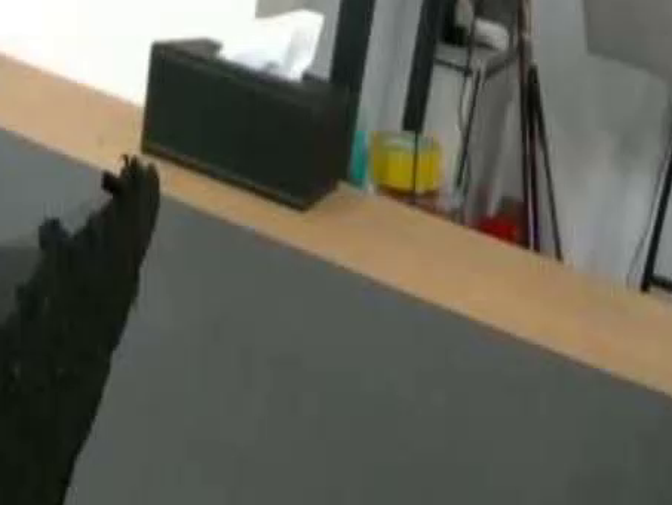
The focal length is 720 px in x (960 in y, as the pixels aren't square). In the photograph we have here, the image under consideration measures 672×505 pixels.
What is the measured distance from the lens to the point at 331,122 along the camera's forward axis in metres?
0.787

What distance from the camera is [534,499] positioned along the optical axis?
437 mm

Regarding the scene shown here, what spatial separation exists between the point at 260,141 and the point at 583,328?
35.6 cm

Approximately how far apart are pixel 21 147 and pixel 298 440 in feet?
1.445

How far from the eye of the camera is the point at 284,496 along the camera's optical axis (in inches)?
15.68

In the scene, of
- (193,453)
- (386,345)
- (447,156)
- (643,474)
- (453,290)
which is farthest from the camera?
(447,156)

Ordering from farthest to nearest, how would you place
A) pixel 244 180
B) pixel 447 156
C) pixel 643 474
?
1. pixel 447 156
2. pixel 244 180
3. pixel 643 474

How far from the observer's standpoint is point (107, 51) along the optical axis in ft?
3.265

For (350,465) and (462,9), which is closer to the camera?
(350,465)

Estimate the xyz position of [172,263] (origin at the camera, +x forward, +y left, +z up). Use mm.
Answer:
(596, 128, -7)

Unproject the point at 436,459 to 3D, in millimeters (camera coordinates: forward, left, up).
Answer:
(452, -64, -97)

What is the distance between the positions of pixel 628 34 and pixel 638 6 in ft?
0.326

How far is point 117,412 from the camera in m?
0.429

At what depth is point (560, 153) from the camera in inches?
122.66

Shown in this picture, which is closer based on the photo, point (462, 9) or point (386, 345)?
point (386, 345)

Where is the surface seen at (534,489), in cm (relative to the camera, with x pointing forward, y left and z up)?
(44.6, -12.5, -11.1)

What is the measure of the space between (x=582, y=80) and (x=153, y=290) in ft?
9.198

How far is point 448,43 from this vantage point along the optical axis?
2.133 metres

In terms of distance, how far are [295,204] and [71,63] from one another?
43.5 centimetres

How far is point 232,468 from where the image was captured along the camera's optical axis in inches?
16.08

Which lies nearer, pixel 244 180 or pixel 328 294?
pixel 328 294

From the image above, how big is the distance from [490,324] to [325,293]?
147 mm

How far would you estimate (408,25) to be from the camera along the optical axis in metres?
1.432
